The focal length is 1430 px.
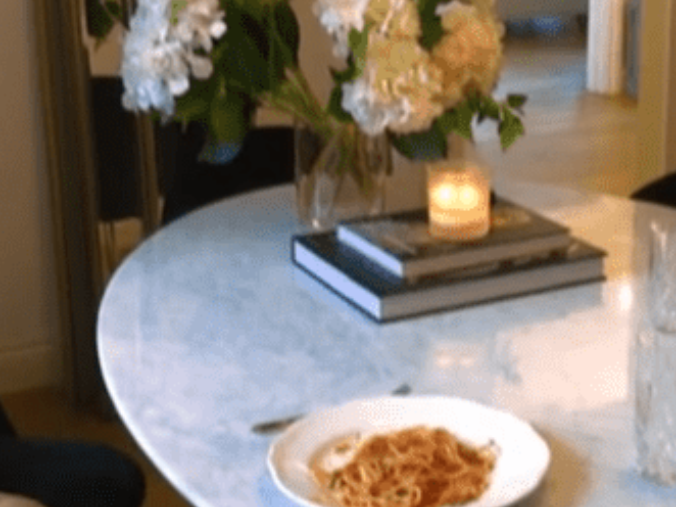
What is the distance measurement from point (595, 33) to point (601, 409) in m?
5.34

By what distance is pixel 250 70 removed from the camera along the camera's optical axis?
190 centimetres

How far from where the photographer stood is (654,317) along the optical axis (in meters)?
1.53

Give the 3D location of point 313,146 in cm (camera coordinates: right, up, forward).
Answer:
(-3, 15, 205)

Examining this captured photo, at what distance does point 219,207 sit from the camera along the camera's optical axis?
237cm

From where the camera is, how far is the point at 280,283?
1.96 m

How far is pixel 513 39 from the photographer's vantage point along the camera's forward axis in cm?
802

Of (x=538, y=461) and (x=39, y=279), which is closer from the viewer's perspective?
(x=538, y=461)

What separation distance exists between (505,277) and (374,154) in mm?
281

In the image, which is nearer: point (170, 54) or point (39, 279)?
point (170, 54)

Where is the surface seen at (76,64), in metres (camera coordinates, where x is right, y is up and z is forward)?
(-0.59, 0.43, 3.25)

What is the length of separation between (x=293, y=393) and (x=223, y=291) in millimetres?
365

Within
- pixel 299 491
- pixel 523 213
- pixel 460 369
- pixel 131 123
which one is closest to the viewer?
pixel 299 491

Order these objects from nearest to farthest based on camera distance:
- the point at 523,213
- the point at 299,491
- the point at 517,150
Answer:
the point at 299,491, the point at 523,213, the point at 517,150

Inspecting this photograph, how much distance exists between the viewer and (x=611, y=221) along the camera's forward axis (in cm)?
220

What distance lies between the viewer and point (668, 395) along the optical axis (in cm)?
138

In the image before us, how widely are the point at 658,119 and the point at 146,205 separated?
1391mm

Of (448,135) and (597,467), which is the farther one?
(448,135)

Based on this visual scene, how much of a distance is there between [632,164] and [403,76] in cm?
379

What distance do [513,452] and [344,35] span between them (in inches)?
25.9

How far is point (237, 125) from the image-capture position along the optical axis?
6.34 feet

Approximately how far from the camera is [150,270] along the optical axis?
2.04 meters

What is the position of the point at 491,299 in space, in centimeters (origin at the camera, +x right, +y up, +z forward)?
(20, -6, 186)
